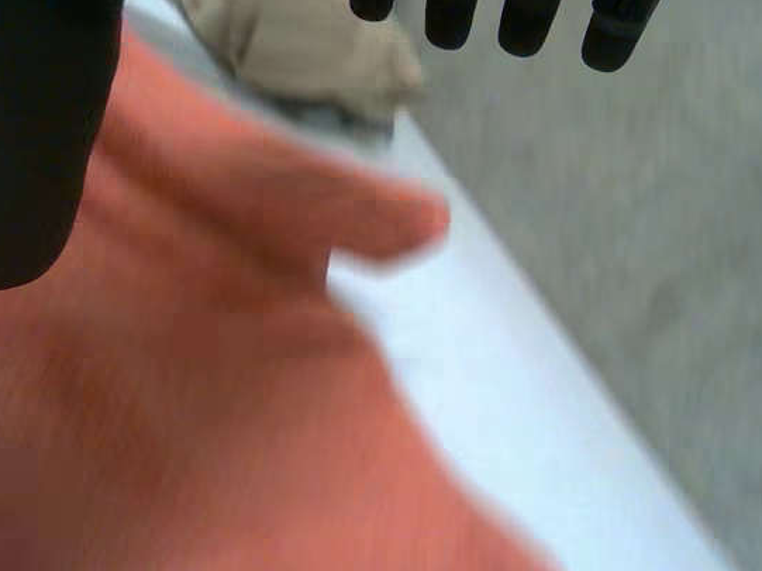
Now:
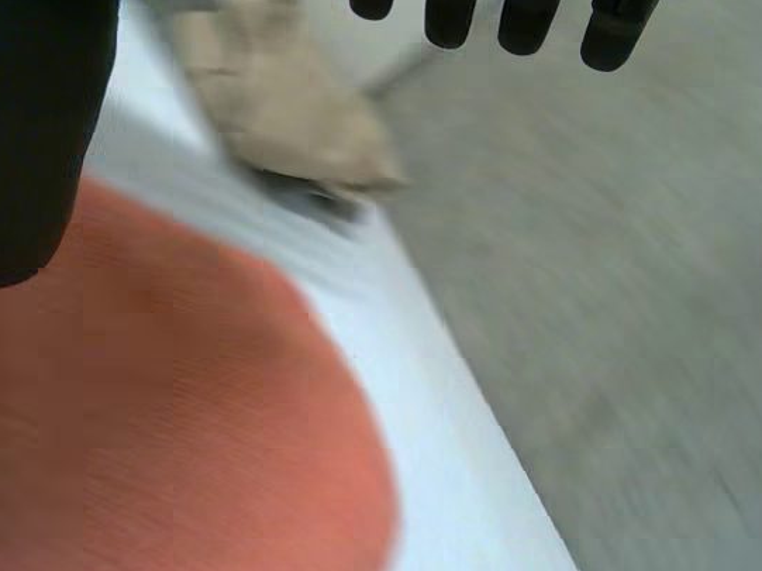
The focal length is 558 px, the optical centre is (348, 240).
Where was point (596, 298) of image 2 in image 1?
[652, 183]
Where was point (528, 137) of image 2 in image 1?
[560, 20]
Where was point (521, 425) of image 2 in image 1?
[583, 325]
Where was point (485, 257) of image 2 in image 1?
[526, 158]
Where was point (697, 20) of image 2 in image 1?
out of view
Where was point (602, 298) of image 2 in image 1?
[658, 183]
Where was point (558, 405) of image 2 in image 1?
[620, 300]
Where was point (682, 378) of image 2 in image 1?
[755, 256]
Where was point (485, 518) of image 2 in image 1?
[553, 421]
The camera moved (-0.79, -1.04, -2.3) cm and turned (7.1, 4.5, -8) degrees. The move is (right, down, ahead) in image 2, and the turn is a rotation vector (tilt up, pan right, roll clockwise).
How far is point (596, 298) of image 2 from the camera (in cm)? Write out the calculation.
In image 1: (652, 183)
Lens distortion: small
Without the rotation = (652, 183) rotated by (-7.1, -4.5, 8) degrees = (597, 291)
Shift in y = 291 - 298 = -7 px, too small to triangulate
Depth ≈ 64.8 cm
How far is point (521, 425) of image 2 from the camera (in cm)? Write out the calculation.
In image 1: (583, 325)
Lens distortion: small
Without the rotation = (583, 325) rotated by (-7.1, -4.5, 8) degrees = (520, 423)
Shift in y = 423 - 425 = -2 px, too small to triangulate
Depth ≈ 64.8 cm
